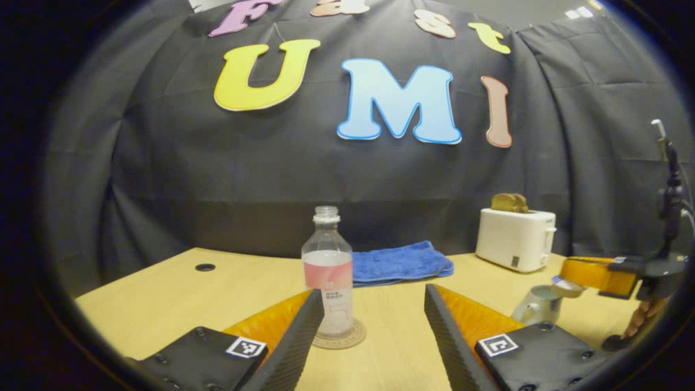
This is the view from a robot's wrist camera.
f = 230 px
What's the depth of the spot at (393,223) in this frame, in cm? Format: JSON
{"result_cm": 59.6}
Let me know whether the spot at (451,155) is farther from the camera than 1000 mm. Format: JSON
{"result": false}
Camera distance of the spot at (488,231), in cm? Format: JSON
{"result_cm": 49.8}
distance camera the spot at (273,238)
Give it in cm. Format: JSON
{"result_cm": 60.1}
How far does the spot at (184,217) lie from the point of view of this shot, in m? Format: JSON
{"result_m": 0.591}
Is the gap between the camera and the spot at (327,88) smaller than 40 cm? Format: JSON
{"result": false}
